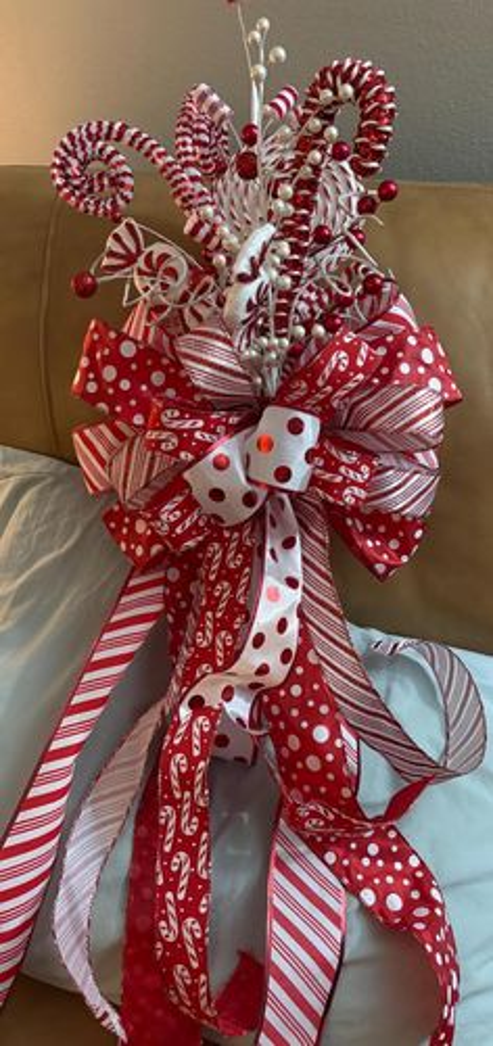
Input: Quick check: how far is the candy cane @ x=115, y=170 from the ribbon tail @ x=92, y=861 (feet)? Round it. Answer in JSON.
Output: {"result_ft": 2}
Input: Quick check: how far is the point at x=443, y=82 from the point at x=278, y=610 (feet)? Round it. Answer in JSON.
Output: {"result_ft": 2}
Input: Quick check: how far is the point at x=53, y=364 from the point at x=170, y=307 (feet)? Round it. Answer in JSON.
Output: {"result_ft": 1}
